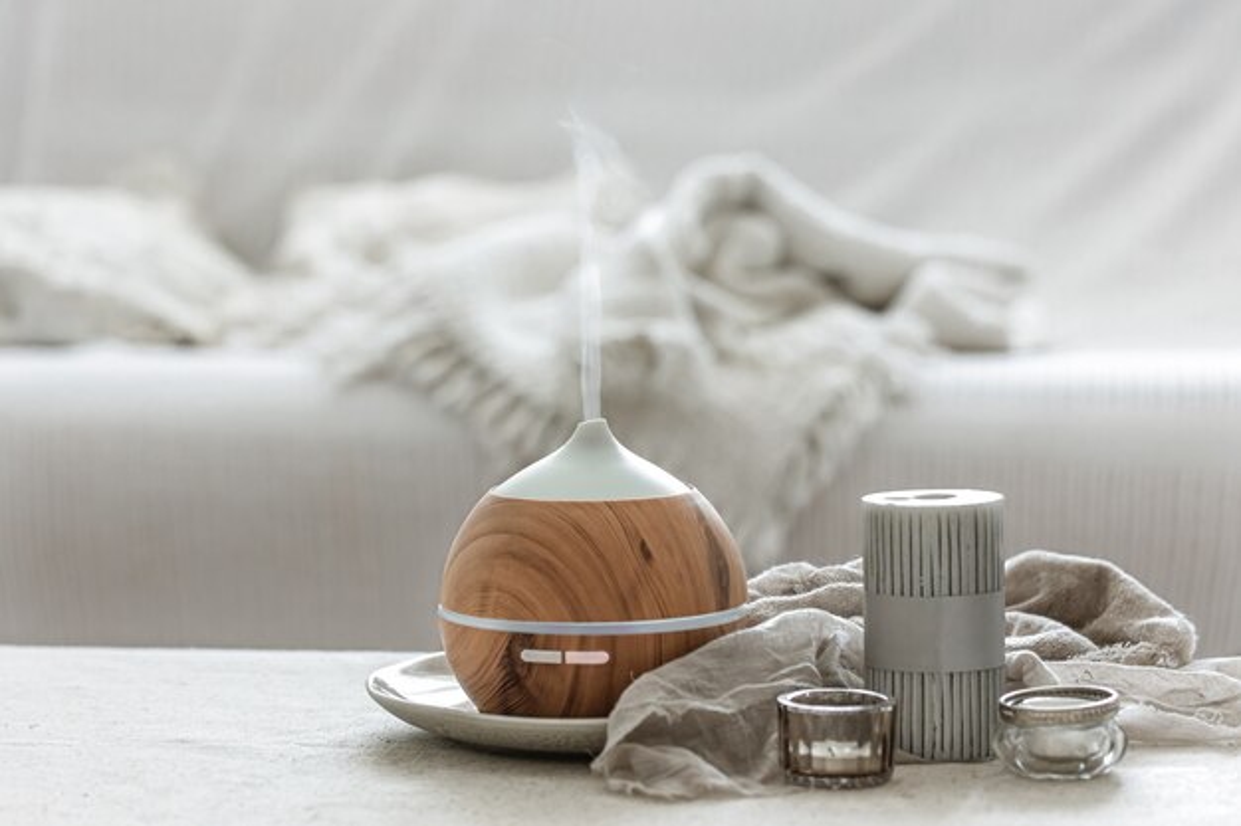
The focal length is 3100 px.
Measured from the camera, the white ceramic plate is 1.58 metres away.
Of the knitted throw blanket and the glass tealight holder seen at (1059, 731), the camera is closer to the glass tealight holder.
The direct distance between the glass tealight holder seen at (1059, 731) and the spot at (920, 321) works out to 1.56 metres.
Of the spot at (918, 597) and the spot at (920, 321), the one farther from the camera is the spot at (920, 321).
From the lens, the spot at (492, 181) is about 3.84 metres away.
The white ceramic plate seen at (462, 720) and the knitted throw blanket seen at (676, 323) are 1.31 metres apart.
